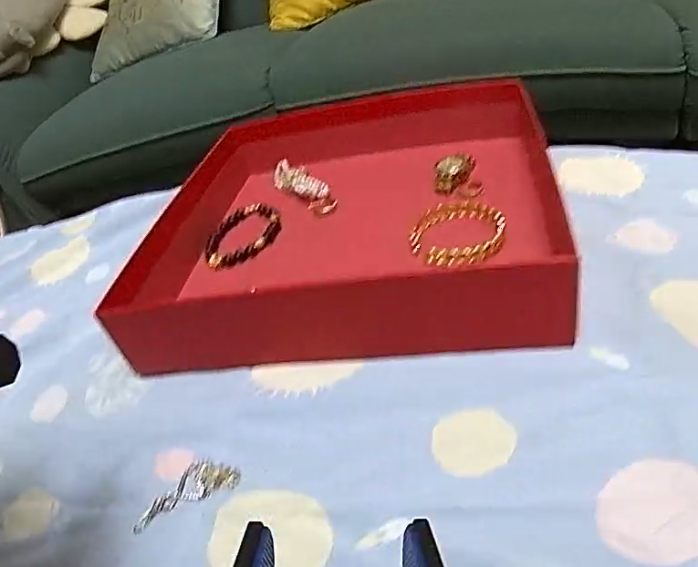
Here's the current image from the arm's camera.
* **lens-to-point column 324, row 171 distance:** 451 mm
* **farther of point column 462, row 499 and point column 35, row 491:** point column 35, row 491
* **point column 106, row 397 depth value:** 301 mm
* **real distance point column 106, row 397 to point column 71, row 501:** 72 mm
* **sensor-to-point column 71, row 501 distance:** 243 mm
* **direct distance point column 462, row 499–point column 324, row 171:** 313 mm
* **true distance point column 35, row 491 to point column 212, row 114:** 864 mm
